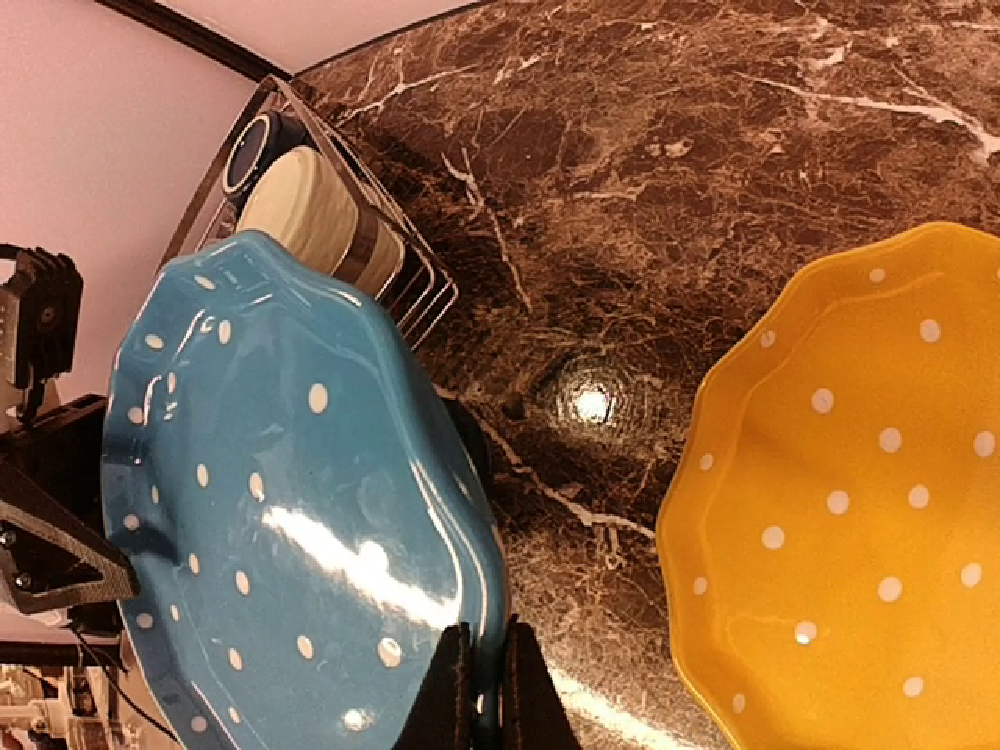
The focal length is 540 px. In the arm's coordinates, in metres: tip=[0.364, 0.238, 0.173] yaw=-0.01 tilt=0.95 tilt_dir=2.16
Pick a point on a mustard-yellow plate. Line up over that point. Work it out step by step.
Mustard-yellow plate: at (828, 527)
Going straight down, the gripper lands at: (659, 593)
Error right in the picture ≈ 0.058 m
Error up in the picture ≈ 0.017 m
Picture right, in the arm's axes = (cos(yaw), sin(yaw)) = (cos(-0.01), sin(-0.01)) = (1.000, -0.010)
Picture up, in the arm's axes = (-sin(yaw), cos(yaw)) = (0.010, 1.000)
Move = error right × picture right + error up × picture up = 0.058 × (1.000, -0.010) + 0.017 × (0.010, 1.000) = (0.058, 0.016) m
New position = tip + move = (0.364, 0.238) + (0.058, 0.016) = (0.422, 0.254) m
Length of the move = √(0.058² + 0.016²) = 0.060 m
Lined up already (within 0.02 m)? 0.060 ≥ 0.02, so no
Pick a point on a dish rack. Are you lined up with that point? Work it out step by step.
Dish rack: at (417, 296)
Going straight down, the gripper lands at: (659, 593)
Error right in the picture ≈ -0.146 m
Error up in the picture ≈ 0.160 m
Picture right, in the arm's axes = (cos(yaw), sin(yaw)) = (cos(-0.01), sin(-0.01)) = (1.000, -0.010)
Picture up, in the arm's axes = (-sin(yaw), cos(yaw)) = (0.010, 1.000)
Move = error right × picture right + error up × picture up = -0.146 × (1.000, -0.010) + 0.160 × (0.010, 1.000) = (-0.144, 0.161) m
New position = tip + move = (0.364, 0.238) + (-0.144, 0.161) = (0.220, 0.399) m
Length of the move = √((-0.144)² + 0.161²) = 0.216 m
Lined up (within 0.02 m)? 0.216 ≥ 0.02, so no
